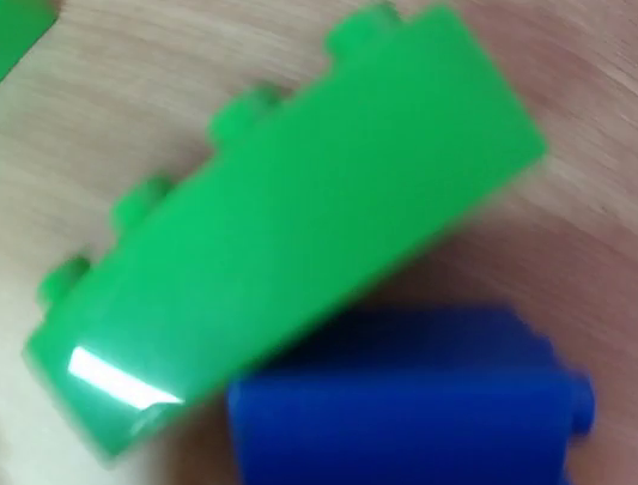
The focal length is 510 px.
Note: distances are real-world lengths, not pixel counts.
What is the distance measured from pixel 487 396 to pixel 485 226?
0.034 m

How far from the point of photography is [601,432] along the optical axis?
7.9cm

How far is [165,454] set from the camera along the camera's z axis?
8.9 cm

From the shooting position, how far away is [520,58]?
7.2cm

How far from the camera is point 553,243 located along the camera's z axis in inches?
2.98

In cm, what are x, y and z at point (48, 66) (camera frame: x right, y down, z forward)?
(-5.3, -3.5, 8.1)

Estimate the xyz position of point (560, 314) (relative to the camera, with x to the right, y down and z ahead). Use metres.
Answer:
(0.040, 0.012, 0.077)

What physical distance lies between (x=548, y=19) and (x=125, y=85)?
0.236ft

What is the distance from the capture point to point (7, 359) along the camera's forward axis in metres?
0.091

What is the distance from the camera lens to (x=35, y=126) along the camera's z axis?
0.083 meters

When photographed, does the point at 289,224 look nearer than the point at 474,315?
Yes

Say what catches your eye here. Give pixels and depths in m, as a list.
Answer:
- dark blue brick (405, 447): 0.051 m
- green brick (286, 268): 0.049 m

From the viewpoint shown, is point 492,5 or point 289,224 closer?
point 289,224

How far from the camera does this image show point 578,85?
7.2 centimetres

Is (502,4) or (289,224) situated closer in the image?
(289,224)

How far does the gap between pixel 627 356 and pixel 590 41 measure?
56 mm

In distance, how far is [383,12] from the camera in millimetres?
47

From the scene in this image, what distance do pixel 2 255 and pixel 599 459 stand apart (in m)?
0.126
